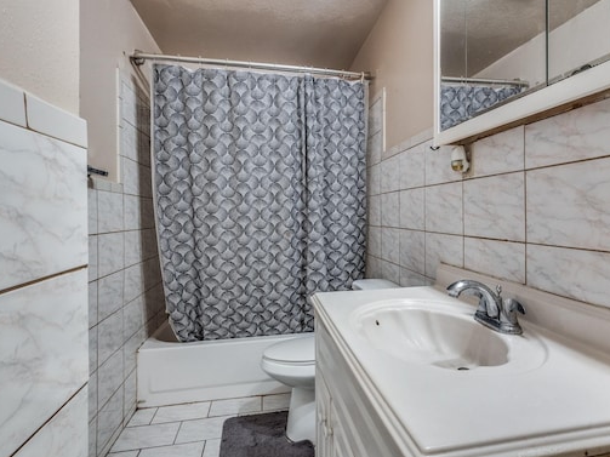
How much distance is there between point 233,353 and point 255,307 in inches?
10.7

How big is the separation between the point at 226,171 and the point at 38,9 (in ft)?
4.96

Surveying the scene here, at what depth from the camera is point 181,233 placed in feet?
6.42

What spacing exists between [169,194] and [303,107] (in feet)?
3.00

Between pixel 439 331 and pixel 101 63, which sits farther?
pixel 101 63

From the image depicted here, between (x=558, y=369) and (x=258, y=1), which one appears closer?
(x=558, y=369)

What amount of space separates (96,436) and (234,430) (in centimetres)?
56

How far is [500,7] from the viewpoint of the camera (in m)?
0.92

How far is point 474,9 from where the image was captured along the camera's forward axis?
3.35 feet

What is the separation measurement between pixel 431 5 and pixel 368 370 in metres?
1.45

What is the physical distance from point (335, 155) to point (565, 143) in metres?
1.43

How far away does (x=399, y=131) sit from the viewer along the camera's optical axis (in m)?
1.67

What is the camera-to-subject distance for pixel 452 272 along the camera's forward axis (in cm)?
115

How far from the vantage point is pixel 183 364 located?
1952mm

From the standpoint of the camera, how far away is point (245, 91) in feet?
6.44

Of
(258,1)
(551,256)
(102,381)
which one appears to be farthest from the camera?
(258,1)

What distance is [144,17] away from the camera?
2.05m

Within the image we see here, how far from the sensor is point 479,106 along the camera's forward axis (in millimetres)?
976

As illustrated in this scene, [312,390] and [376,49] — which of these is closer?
[312,390]

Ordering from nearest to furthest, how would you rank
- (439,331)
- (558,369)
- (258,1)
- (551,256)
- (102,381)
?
(558,369)
(551,256)
(439,331)
(102,381)
(258,1)

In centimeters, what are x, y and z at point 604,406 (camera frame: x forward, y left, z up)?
(46, -43, -26)

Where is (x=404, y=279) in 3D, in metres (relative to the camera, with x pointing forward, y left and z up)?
(1.59, -0.48, -0.24)

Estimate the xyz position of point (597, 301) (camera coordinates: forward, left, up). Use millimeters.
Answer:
(666, -613, -152)
